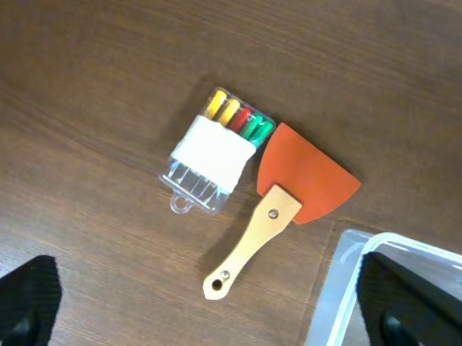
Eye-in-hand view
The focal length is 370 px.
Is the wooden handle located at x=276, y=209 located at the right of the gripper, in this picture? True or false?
True.

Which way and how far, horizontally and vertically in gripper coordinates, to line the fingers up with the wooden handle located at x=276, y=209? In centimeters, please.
right 6.4, then down 14.3

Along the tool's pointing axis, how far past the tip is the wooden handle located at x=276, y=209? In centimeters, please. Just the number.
22.4

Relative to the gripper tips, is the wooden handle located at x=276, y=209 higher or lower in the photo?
Higher.

